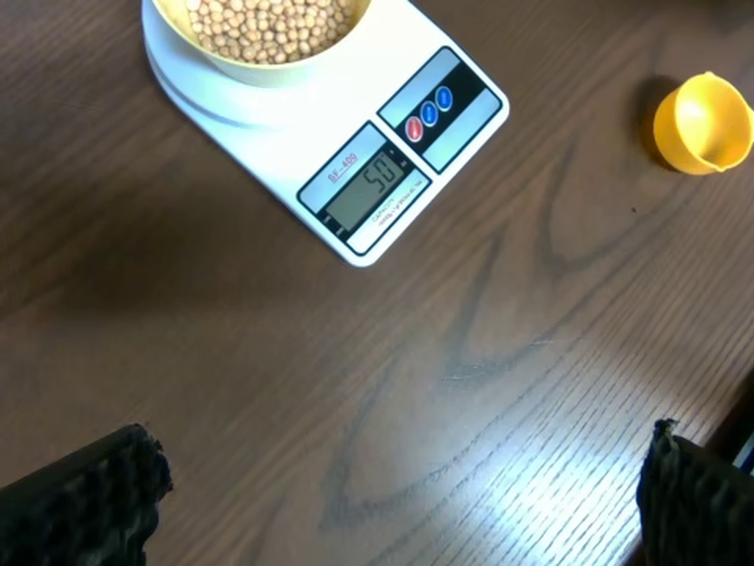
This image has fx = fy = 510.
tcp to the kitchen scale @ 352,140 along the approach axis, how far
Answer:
Roughly 25.0 cm ahead of the tips.
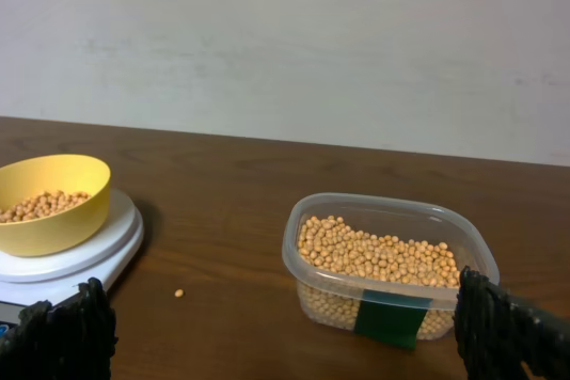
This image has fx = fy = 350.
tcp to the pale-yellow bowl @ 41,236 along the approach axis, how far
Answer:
Roughly 16.4 cm ahead of the tips.
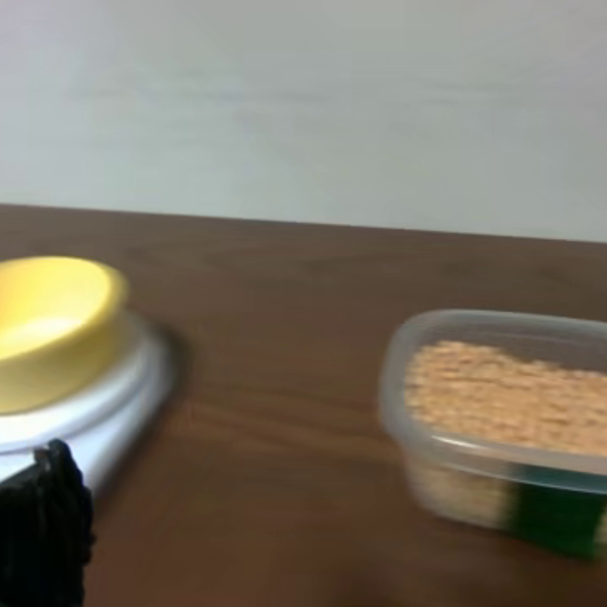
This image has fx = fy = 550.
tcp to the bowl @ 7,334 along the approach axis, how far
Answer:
Roughly 24.4 cm ahead of the tips.
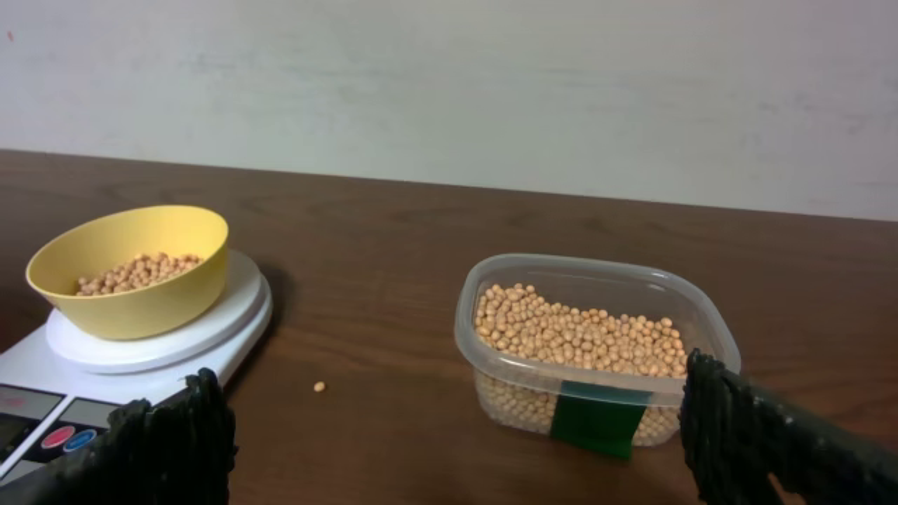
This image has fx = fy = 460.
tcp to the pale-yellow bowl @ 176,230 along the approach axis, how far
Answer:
Roughly 25.8 cm ahead of the tips.
